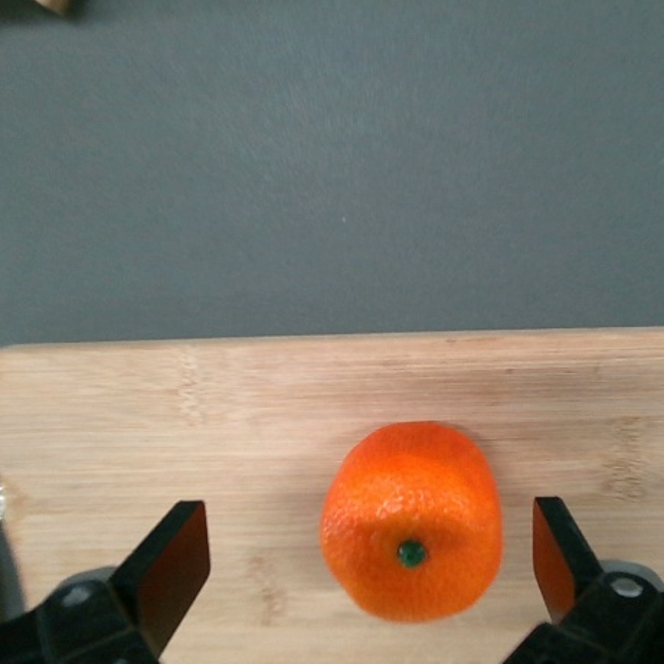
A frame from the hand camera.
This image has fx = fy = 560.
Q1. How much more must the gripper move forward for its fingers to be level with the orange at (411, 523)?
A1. 0.7 inches

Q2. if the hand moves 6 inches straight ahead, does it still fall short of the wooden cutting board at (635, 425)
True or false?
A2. false

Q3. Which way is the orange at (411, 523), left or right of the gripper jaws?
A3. right

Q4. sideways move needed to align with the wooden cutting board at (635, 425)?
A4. 4.1 inches to the right

